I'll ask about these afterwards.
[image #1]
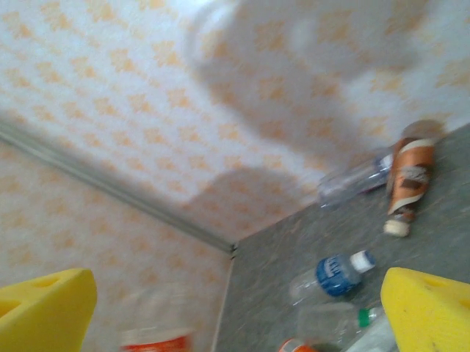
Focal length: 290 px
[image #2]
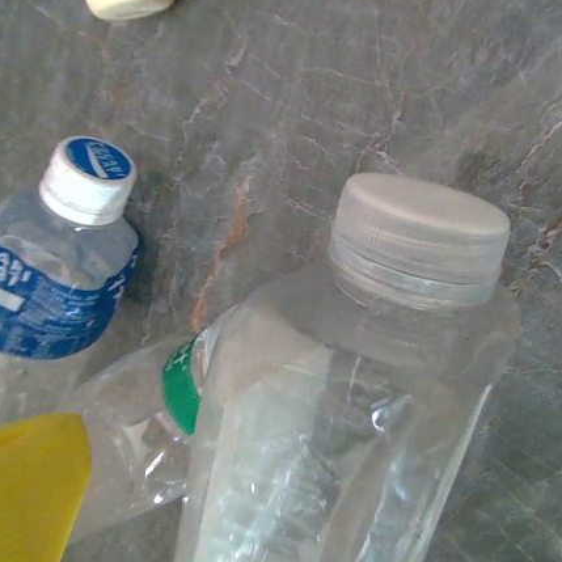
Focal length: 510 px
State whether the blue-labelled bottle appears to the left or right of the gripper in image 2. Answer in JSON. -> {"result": "left"}
